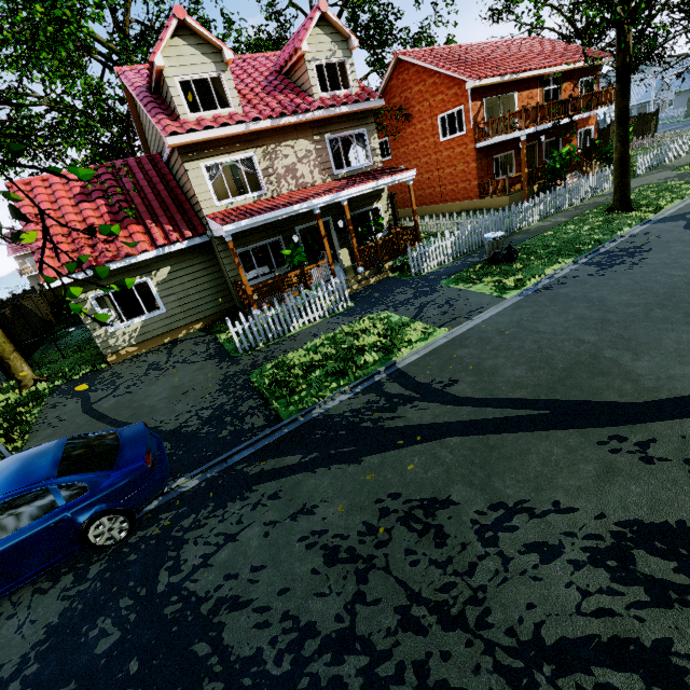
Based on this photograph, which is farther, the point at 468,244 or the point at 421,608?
the point at 468,244

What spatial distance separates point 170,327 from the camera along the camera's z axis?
1331 cm

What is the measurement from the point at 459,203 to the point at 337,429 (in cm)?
2080

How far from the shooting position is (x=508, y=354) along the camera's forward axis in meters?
7.05

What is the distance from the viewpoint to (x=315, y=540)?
438 cm

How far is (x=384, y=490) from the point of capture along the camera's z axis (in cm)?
480

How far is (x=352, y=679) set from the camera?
3.06 meters

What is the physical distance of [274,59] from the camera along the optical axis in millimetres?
14828

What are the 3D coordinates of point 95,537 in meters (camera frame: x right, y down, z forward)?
(-3.62, 2.79, 5.00)

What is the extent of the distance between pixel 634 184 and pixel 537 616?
880 inches

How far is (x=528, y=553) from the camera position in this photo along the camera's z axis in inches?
142

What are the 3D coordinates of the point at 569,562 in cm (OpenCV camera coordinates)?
(225, 217, 345)

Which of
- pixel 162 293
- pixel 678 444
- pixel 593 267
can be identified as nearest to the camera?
pixel 678 444

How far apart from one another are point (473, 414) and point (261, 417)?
165 inches

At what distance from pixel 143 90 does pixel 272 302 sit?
8530 mm

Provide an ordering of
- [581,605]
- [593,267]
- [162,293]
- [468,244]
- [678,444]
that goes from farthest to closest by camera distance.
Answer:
1. [468,244]
2. [162,293]
3. [593,267]
4. [678,444]
5. [581,605]

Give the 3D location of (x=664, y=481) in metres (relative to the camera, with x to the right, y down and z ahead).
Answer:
(3.64, 1.55, 3.93)

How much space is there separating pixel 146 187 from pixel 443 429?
14.0 meters

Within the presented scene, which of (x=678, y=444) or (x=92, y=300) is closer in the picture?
(x=678, y=444)

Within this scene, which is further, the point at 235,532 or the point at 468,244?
the point at 468,244

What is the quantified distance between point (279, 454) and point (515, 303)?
713cm

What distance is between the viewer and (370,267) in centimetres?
1409

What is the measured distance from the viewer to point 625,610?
9.89ft
